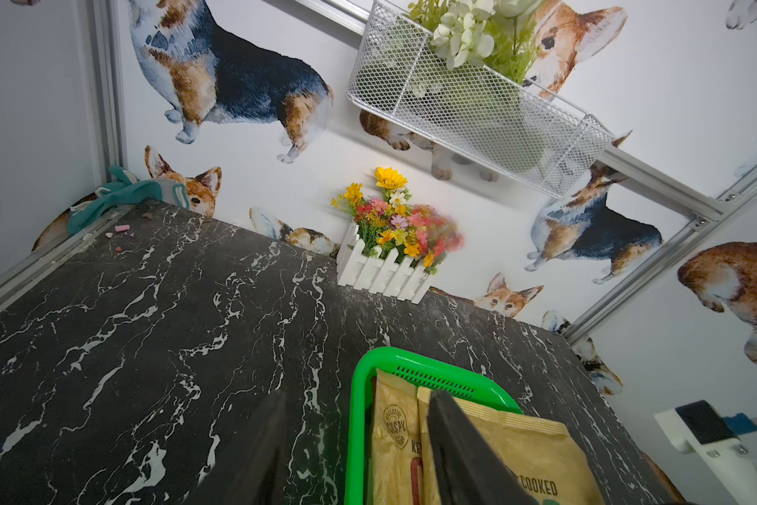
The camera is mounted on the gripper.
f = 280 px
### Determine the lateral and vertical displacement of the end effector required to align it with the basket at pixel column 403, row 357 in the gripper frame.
Right: 0.06 m, down: 0.23 m

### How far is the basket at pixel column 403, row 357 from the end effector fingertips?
Approx. 0.33 m

